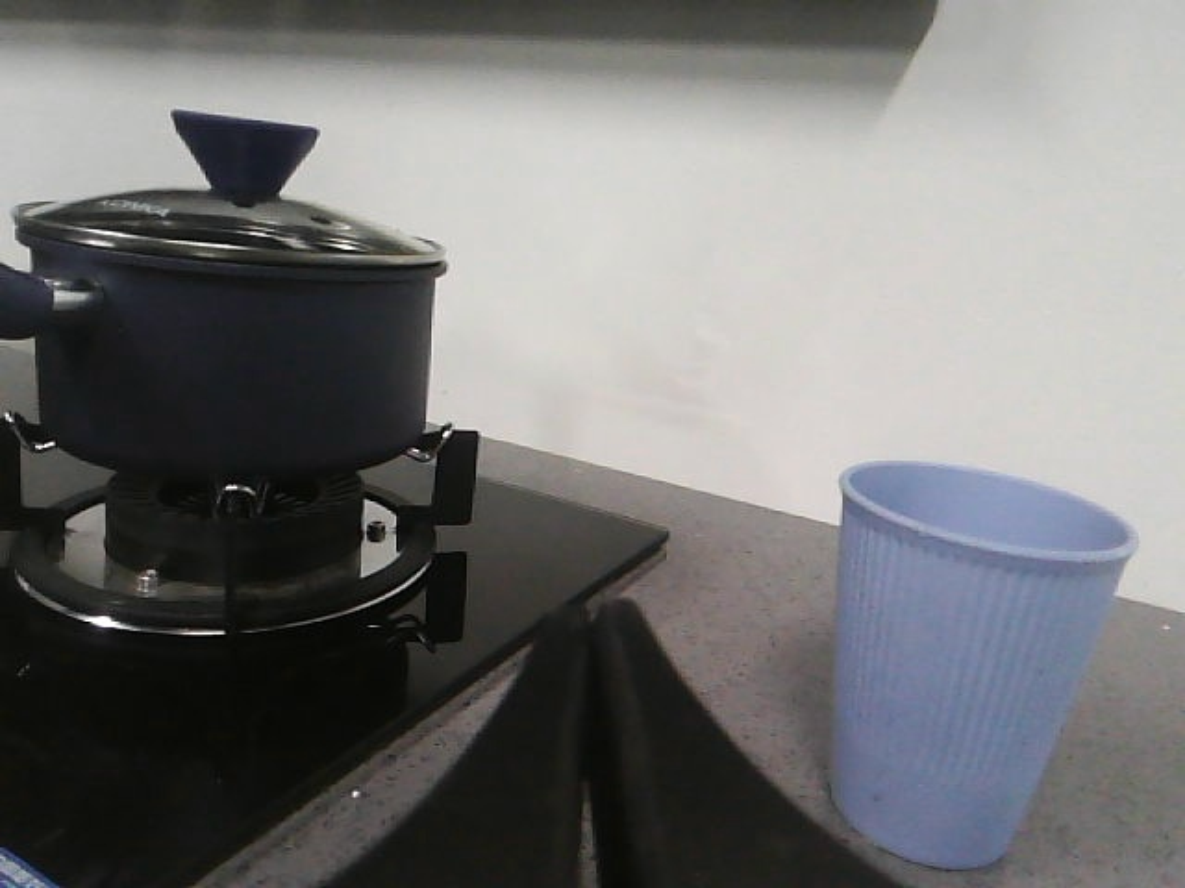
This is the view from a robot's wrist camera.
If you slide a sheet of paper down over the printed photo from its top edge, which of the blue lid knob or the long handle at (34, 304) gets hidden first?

The blue lid knob

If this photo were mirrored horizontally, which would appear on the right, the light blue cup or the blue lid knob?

The blue lid knob

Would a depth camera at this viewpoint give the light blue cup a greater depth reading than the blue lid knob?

No

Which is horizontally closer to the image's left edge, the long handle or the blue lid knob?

The long handle

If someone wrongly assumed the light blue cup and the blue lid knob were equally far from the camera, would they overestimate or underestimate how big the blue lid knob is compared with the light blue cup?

Underestimate

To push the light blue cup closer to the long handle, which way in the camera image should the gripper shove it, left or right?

Left

